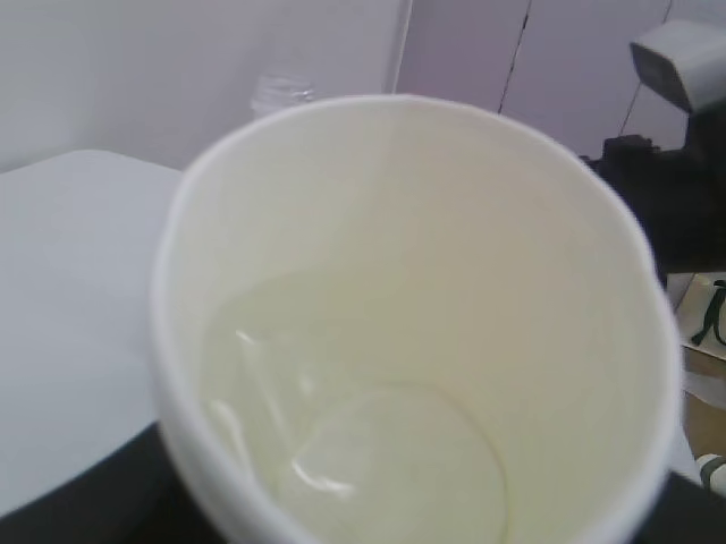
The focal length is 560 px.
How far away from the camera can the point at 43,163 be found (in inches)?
20.69

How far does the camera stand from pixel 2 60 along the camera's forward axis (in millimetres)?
459

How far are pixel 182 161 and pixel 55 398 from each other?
53.6 centimetres

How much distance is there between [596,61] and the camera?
1.608m

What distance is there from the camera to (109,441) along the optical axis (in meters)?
0.265

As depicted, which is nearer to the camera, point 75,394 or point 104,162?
point 75,394

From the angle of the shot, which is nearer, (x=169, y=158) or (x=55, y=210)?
(x=55, y=210)

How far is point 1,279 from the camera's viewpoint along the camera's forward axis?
35.7 cm

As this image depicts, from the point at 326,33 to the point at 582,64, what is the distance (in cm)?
89.4

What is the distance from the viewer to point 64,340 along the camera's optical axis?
319 mm

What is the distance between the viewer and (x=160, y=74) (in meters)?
0.661

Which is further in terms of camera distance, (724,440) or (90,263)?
(724,440)

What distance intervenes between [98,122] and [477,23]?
1359 millimetres

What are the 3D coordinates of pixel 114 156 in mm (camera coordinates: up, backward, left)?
(99, -575, 255)

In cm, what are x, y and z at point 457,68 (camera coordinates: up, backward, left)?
(57.7, -174.5, -29.4)

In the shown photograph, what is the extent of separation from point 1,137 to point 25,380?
29.2cm

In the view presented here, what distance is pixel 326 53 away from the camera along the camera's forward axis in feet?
3.675

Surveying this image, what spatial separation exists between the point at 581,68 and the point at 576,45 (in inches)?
2.54

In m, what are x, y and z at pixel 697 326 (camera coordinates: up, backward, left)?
(-0.251, -1.924, -1.140)

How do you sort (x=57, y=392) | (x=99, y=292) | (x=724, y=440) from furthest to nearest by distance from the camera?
(x=724, y=440)
(x=99, y=292)
(x=57, y=392)

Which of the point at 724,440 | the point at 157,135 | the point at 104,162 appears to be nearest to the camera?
the point at 104,162

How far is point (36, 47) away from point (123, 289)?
26.1 cm

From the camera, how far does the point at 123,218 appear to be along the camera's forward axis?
0.462 metres
